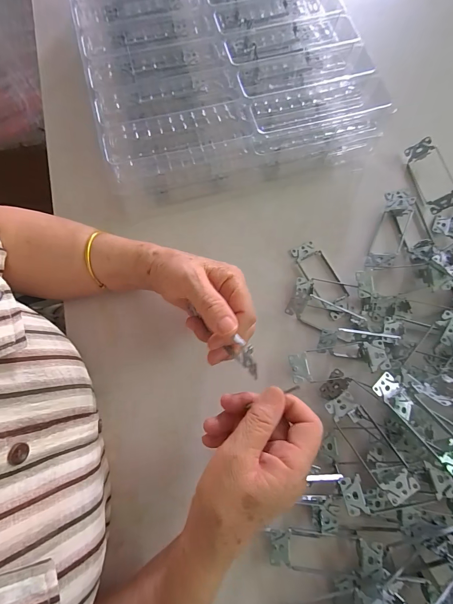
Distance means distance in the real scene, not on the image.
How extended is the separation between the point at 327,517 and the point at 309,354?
0.167m

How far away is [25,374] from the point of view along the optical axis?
20.8cm

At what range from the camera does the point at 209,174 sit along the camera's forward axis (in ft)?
1.237

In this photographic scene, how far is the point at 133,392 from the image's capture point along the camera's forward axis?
35.6 centimetres

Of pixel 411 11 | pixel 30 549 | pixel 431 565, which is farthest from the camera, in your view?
pixel 411 11

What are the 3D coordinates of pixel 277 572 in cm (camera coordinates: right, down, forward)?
(5.1, 26.8, 30.2)

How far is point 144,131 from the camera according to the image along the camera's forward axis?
14.54 inches

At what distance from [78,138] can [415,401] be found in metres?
0.557

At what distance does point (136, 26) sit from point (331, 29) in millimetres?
266

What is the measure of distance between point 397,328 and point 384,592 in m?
0.257

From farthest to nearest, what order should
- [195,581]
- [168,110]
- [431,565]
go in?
[168,110]
[431,565]
[195,581]

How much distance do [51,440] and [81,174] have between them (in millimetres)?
355

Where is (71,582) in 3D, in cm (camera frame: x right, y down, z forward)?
(-9.6, 17.4, 18.8)

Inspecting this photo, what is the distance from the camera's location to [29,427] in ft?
0.662

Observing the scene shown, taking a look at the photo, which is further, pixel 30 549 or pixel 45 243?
pixel 45 243

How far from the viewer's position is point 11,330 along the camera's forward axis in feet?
0.670

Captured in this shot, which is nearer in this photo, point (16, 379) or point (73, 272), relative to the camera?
point (16, 379)

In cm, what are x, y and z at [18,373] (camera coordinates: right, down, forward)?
(-14.0, 4.8, 20.4)

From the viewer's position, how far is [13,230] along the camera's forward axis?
331 mm

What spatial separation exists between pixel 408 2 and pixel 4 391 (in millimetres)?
742

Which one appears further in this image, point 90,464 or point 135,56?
point 135,56

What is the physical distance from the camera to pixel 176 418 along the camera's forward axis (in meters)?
0.346

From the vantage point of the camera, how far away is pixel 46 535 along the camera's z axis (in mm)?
189
